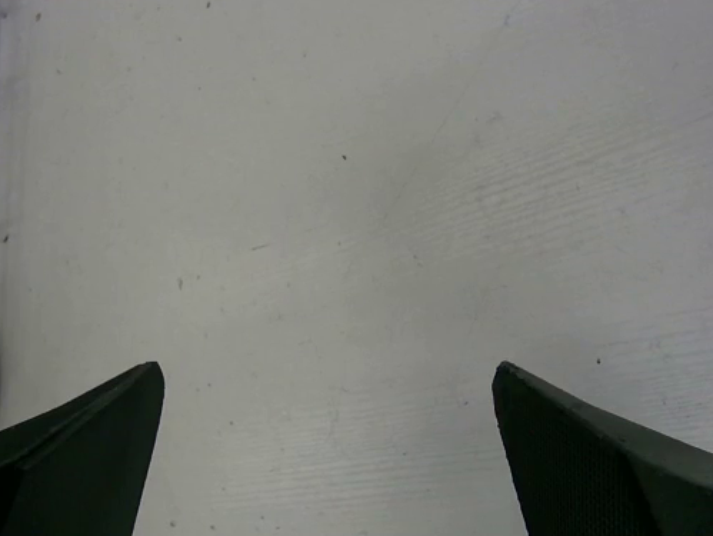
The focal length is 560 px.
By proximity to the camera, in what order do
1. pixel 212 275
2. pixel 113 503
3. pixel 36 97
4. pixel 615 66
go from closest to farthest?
1. pixel 113 503
2. pixel 615 66
3. pixel 212 275
4. pixel 36 97

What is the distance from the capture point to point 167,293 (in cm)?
36.1

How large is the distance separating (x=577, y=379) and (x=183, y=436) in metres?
0.241

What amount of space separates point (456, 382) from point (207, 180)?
193mm

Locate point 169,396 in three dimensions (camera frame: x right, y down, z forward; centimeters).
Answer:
(-12.3, 8.5, 36.1)

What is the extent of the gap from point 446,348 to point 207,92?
21.3cm

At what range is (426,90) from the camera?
30.2cm

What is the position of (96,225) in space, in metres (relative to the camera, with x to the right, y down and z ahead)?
(-0.181, -0.030, 0.382)

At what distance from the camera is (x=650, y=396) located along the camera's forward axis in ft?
0.869

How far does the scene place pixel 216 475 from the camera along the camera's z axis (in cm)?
34.8

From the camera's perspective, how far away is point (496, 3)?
0.290m

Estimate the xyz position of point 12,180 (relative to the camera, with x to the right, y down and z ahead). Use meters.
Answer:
(-0.260, -0.066, 0.412)

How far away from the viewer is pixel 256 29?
0.338 metres

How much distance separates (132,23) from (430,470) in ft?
1.114

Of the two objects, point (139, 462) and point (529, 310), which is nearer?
point (139, 462)

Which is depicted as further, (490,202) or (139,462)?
(490,202)

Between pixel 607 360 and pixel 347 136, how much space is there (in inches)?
6.99

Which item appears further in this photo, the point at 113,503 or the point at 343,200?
the point at 343,200

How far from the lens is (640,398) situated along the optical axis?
26.6 centimetres

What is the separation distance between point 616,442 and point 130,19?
39.1cm

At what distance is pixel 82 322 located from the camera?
0.387 meters

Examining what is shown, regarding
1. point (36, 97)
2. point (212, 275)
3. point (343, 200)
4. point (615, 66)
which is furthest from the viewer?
point (36, 97)

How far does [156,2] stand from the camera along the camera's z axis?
364 millimetres
